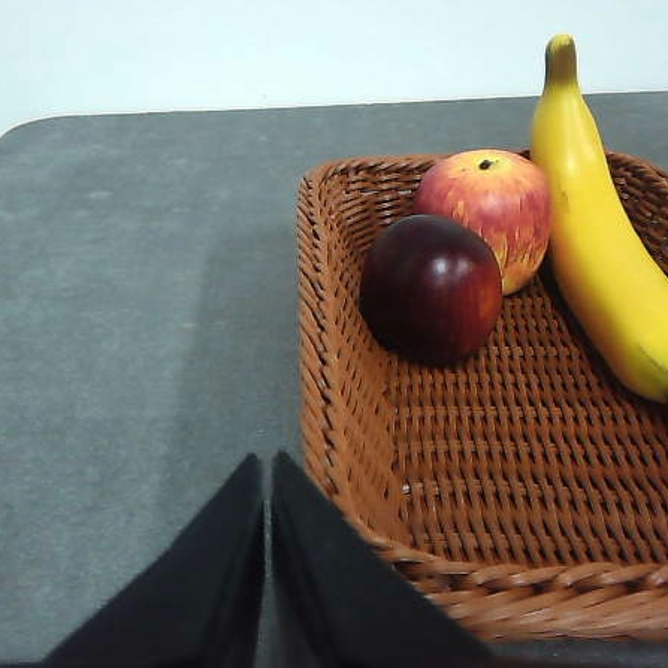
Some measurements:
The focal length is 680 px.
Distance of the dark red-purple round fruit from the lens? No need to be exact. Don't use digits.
Twenty-nine centimetres
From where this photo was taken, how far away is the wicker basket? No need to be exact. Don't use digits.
Twenty-five centimetres
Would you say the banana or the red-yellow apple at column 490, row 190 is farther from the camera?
The red-yellow apple
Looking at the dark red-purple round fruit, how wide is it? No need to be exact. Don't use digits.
Six centimetres
